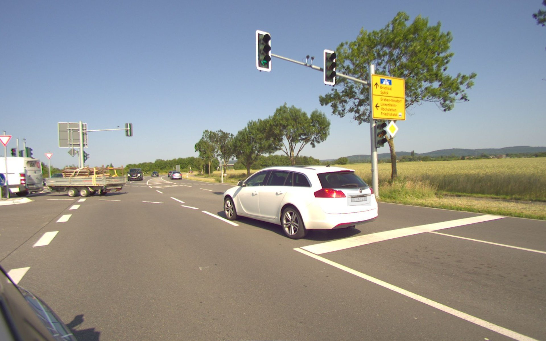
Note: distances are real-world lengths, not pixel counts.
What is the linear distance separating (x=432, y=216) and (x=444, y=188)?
40.2ft

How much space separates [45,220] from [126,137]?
2241cm

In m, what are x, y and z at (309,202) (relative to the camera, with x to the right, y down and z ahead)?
(0.76, 0.60, 5.32)

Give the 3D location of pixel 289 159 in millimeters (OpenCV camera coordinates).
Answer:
(2590, -1222, 35204)

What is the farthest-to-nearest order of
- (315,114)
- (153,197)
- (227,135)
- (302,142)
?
(227,135) > (302,142) > (315,114) > (153,197)

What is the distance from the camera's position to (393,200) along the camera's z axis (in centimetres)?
524

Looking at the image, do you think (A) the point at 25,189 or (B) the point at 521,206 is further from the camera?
(A) the point at 25,189

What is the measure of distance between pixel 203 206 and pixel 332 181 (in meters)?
7.32

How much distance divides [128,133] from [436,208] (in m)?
28.1

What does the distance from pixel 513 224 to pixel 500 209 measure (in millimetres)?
2989

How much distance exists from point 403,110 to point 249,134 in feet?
102

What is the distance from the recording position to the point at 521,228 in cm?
644

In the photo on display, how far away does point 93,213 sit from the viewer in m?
9.80

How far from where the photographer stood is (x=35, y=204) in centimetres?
1285

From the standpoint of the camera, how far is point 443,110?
65.7 ft

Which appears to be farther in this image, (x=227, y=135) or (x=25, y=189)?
(x=227, y=135)

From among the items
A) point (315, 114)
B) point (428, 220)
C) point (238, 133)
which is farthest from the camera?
point (238, 133)

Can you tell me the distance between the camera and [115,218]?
8.85 meters

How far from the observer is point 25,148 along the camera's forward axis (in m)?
24.2

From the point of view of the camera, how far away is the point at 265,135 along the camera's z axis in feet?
122

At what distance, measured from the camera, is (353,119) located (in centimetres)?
2647

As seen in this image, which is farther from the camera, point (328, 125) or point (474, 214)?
point (328, 125)

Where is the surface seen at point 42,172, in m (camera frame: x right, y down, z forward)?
(-13.48, 0.20, 16.87)
